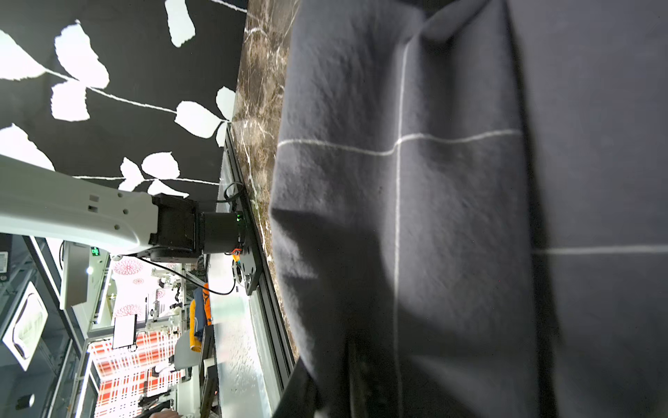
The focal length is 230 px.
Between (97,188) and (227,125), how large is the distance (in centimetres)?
34.7

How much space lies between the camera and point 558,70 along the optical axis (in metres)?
0.06

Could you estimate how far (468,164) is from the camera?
2.72 inches

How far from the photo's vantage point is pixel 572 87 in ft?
0.19

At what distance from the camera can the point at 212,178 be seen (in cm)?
60.7

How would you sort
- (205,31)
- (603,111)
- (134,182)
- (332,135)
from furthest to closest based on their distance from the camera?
(134,182), (205,31), (332,135), (603,111)

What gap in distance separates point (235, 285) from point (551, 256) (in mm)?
482

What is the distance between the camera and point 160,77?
0.44 meters

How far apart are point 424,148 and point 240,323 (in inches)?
17.31

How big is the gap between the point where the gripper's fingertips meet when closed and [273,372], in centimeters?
23.2

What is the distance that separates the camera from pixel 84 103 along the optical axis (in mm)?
415

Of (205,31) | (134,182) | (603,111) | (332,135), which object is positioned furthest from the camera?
(134,182)

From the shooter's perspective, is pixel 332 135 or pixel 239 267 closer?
pixel 332 135

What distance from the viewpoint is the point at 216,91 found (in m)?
0.49

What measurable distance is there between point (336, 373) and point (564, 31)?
10.7 cm

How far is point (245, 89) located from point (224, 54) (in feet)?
0.31

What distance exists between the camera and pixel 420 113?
0.249 ft

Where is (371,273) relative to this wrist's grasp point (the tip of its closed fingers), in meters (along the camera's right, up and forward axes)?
(0.016, 0.028, 0.001)

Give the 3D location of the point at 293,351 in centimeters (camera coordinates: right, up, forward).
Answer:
(-3.8, -13.1, 23.9)

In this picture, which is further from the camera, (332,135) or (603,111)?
(332,135)

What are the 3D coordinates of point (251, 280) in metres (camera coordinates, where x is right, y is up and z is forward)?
(-0.115, -0.091, 0.340)

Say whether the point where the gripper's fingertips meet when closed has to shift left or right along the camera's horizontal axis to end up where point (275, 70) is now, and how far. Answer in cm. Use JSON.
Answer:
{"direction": "left", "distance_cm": 7.2}

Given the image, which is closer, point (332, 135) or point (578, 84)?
point (578, 84)

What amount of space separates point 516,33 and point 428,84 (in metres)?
0.02

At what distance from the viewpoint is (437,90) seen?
7.6cm

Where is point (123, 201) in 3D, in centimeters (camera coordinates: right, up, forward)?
(-22.9, 1.2, 25.8)

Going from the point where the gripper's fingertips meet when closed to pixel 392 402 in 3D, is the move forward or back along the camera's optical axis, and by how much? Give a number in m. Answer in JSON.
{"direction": "back", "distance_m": 0.034}
